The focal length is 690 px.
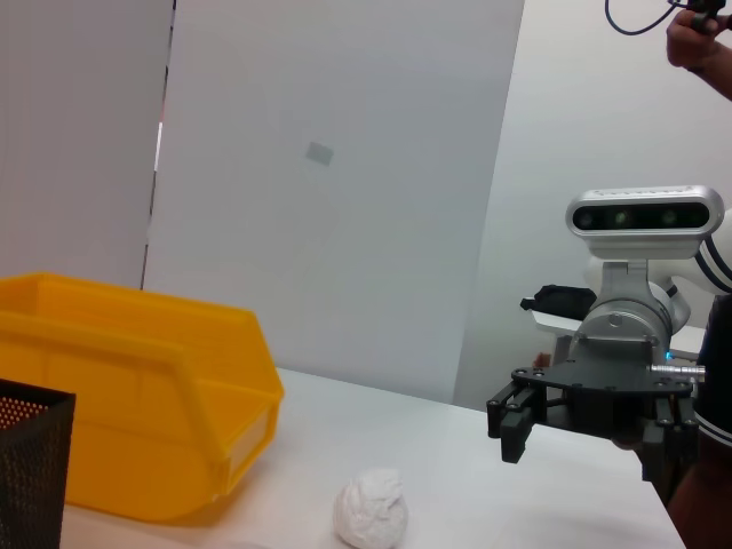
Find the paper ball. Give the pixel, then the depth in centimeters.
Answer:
(372,508), 47.9 centimeters

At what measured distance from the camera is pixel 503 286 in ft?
9.431

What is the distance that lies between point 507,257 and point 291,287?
2109 mm

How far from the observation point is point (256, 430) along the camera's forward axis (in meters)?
0.507

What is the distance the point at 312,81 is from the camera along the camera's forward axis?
2.702 ft

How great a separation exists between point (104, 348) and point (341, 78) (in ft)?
1.633

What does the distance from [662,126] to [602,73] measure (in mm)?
306

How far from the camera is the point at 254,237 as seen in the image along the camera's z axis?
0.860 m

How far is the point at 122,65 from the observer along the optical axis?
0.756 meters

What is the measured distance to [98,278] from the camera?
2.586 ft

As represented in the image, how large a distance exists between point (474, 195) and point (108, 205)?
41.5 cm

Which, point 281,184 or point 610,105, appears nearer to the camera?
point 281,184

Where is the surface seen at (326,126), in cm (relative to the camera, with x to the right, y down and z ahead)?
(-3.8, -18.0, 82.8)

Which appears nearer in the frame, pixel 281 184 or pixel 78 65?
pixel 78 65

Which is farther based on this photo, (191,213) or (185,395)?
(191,213)

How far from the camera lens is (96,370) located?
1.420 feet

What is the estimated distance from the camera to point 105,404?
437 mm

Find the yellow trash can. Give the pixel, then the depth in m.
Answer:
(138, 400), 0.432 m

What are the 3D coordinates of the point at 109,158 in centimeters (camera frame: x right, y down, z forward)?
(-27.0, -13.0, 76.2)
